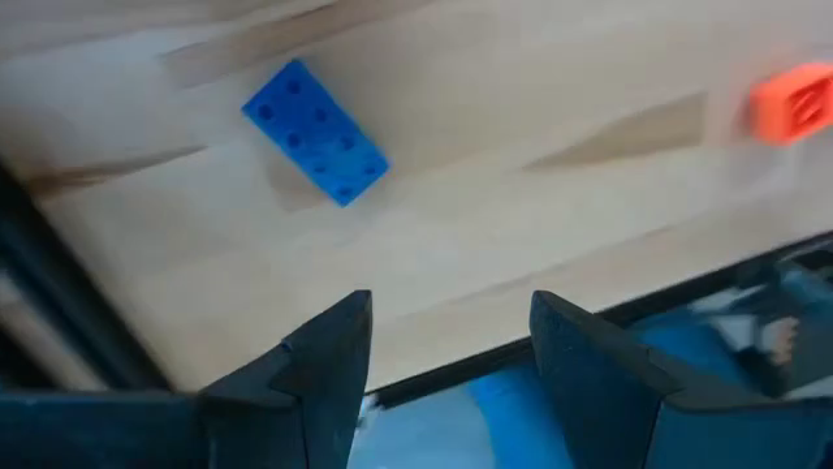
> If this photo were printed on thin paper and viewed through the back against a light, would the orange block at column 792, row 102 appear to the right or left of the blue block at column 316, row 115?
left
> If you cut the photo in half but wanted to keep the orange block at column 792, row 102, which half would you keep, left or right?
right
